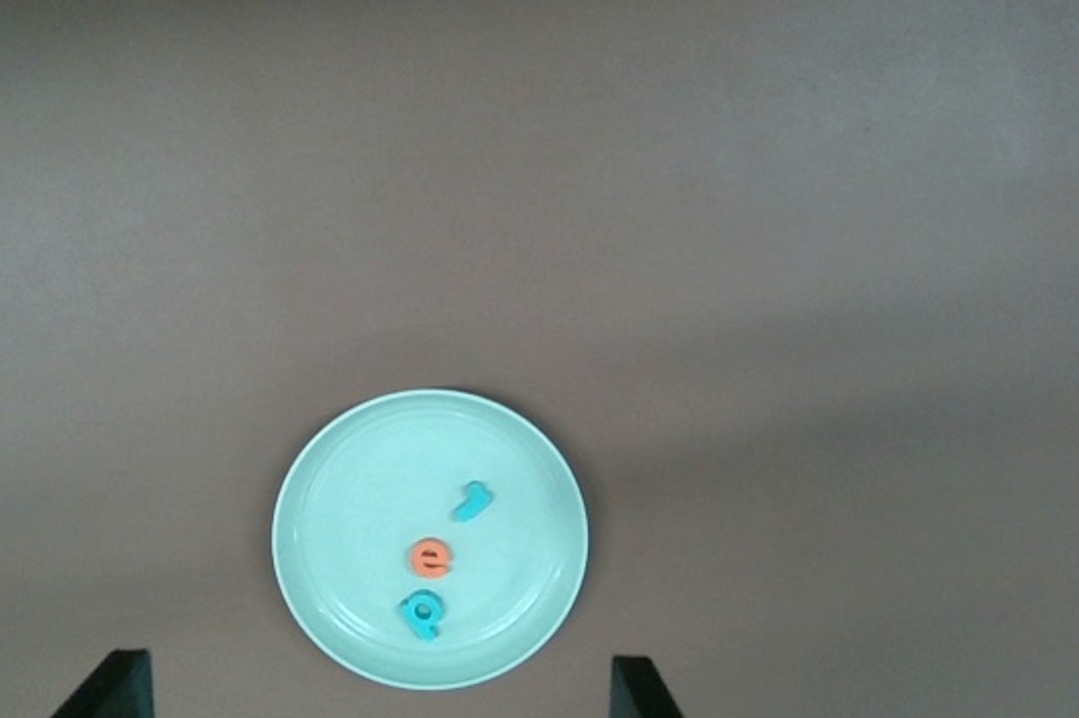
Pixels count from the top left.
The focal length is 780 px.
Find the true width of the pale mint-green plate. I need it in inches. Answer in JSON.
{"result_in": 7.8}

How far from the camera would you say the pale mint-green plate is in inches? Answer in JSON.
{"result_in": 19.7}

